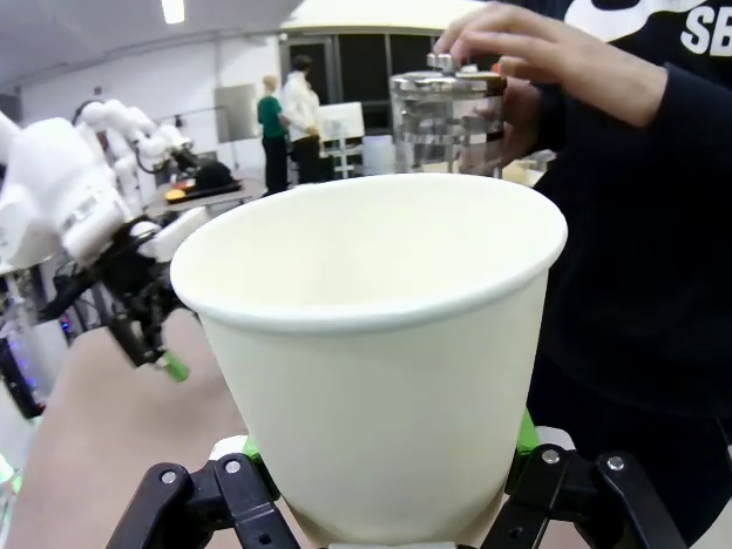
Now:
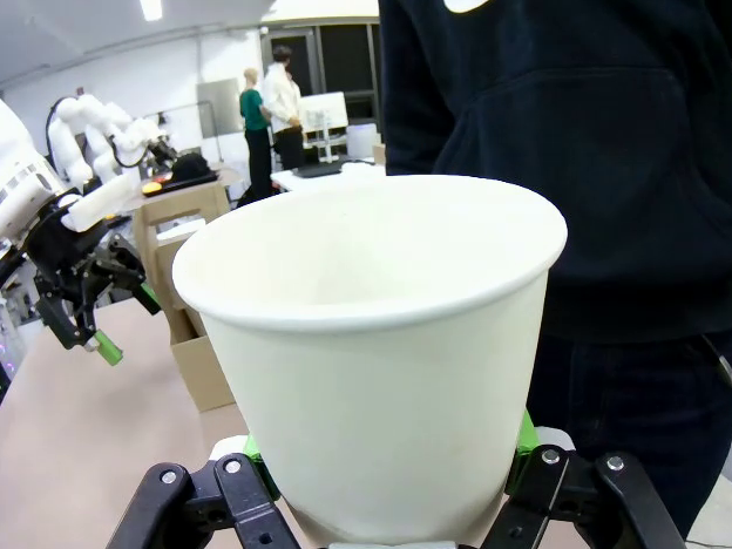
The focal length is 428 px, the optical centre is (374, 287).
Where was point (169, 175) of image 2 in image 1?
[191, 182]
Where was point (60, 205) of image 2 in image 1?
[136, 233]
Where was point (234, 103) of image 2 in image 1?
[251, 109]
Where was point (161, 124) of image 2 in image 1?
[178, 128]
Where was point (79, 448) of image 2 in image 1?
[136, 458]
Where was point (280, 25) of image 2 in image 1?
[300, 32]
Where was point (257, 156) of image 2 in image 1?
[273, 163]
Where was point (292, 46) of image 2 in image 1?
[312, 55]
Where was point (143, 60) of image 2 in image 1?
[162, 62]
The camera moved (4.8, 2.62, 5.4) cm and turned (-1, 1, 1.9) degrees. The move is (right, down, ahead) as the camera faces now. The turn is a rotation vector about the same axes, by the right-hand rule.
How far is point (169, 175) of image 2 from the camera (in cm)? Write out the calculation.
In image 1: (191, 182)
Lens distortion: too large to triangulate
Depth: about 199.6 cm
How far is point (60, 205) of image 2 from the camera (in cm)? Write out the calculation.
In image 1: (136, 233)
Lens distortion: too large to triangulate
Depth: about 33.0 cm
